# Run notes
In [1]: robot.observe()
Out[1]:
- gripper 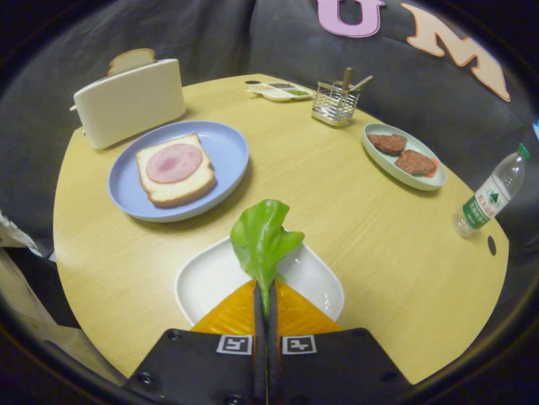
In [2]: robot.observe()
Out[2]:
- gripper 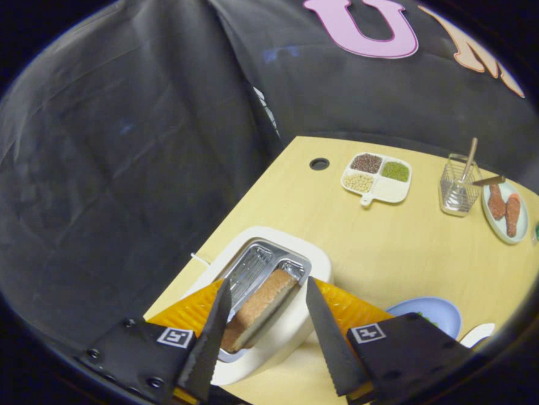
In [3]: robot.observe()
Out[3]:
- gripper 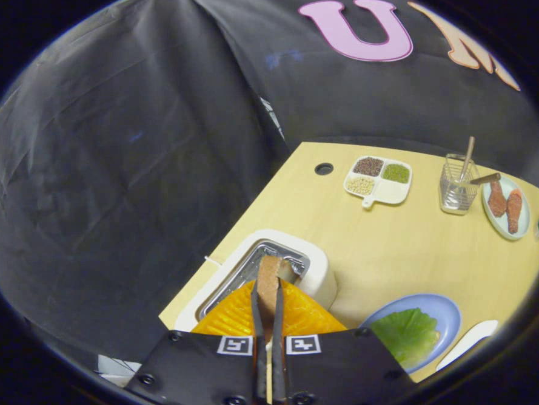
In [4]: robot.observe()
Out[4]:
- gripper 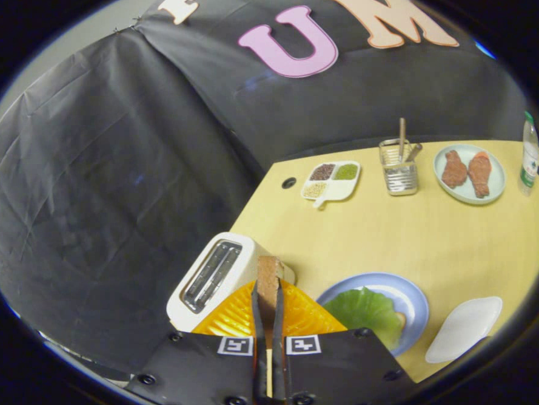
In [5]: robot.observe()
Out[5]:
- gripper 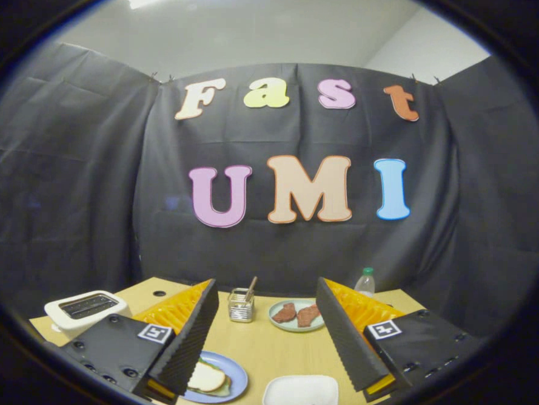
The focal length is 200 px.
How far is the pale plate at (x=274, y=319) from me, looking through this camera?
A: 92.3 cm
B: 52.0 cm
B
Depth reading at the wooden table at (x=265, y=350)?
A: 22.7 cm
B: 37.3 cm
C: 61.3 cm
B
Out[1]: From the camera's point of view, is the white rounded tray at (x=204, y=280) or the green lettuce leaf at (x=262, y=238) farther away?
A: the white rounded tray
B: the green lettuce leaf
A
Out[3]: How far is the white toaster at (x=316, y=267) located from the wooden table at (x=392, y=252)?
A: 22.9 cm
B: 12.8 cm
A
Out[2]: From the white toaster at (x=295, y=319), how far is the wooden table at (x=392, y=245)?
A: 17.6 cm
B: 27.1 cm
B
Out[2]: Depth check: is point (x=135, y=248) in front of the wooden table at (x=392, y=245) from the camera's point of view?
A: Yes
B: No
B
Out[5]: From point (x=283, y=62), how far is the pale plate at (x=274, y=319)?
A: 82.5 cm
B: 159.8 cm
B
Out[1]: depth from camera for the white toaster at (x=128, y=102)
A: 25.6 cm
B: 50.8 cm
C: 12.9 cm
A
